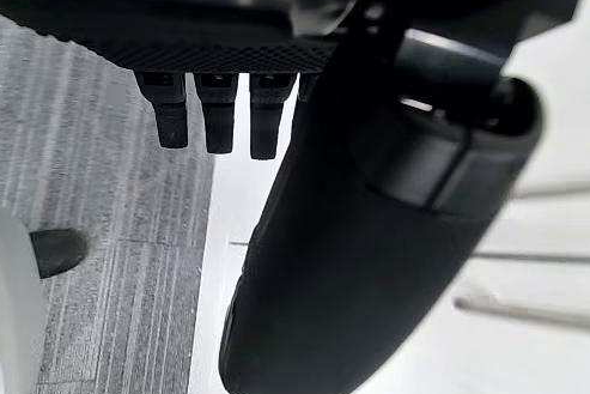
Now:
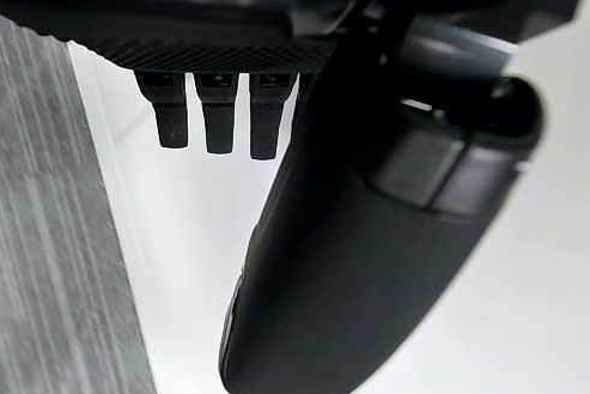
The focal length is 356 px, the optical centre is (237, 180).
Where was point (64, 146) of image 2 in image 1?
[182, 227]
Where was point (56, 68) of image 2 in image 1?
[201, 159]
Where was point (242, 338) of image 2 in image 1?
on the gripper
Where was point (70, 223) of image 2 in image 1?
[161, 298]
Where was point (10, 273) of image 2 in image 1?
[98, 328]
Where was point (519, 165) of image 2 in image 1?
on the gripper
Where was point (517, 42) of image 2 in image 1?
on the gripper
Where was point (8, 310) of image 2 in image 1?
[84, 363]
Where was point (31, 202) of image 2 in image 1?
[139, 269]
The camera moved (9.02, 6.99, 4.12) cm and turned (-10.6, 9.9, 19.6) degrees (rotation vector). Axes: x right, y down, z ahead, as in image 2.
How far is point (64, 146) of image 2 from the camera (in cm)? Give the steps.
Same point in image 1: (182, 227)
Lens distortion: small
Without the rotation = (182, 227) rotated by (10.6, -9.9, -19.6) degrees = (127, 189)
Disparity in x = 127 - 64 = 63 px
Pixels from centre = 127 - 237 = -110 px
Depth = (focal length * move right - pixels from centre * move ahead) / disparity = (356 * 9.02 - (-110) * 4.12) / 63 = (3211.12 - (-453.2)) / 63 = 3664.32 / 63 = 58.2 cm
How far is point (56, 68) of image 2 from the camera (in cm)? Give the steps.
Same point in image 1: (201, 159)
Lens distortion: small
Without the rotation = (201, 159) rotated by (10.6, -9.9, -19.6) degrees = (119, 116)
Disparity in x = 119 - 56 = 63 px
Pixels from centre = 119 - 237 = -118 px
Depth = (focal length * move right - pixels from centre * move ahead) / disparity = (356 * 9.02 - (-118) * 4.12) / 63 = (3211.12 - (-486.16)) / 63 = 3697.28 / 63 = 58.7 cm
